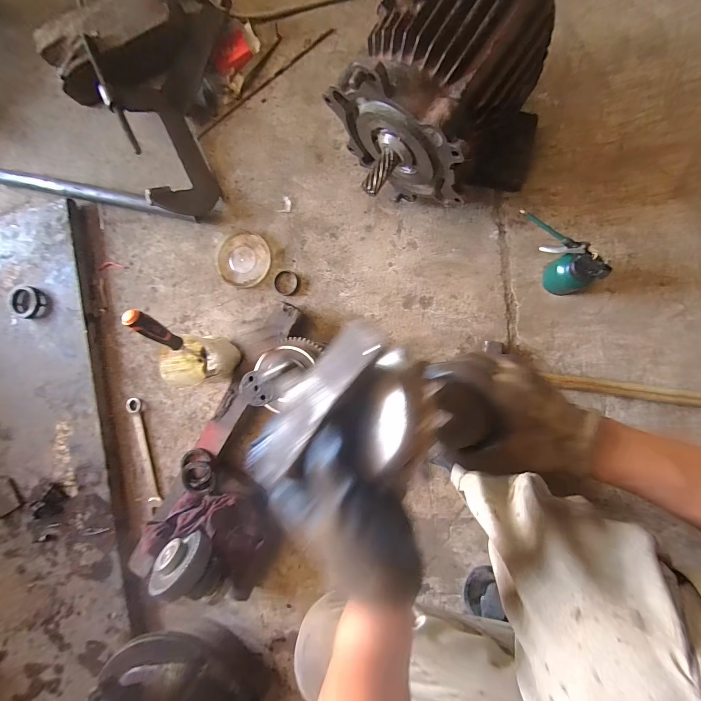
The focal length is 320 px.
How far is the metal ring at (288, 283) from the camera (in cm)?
64.6
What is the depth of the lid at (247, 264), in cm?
65.6
